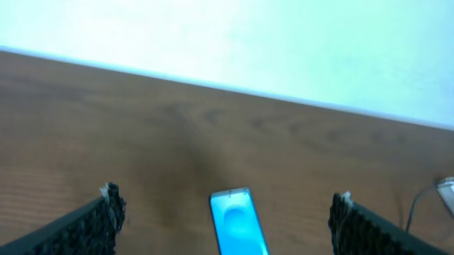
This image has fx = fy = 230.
Would you say the phone @ (235, 219) is less than 51cm from the gripper's fingertips? (yes/no)
=> yes
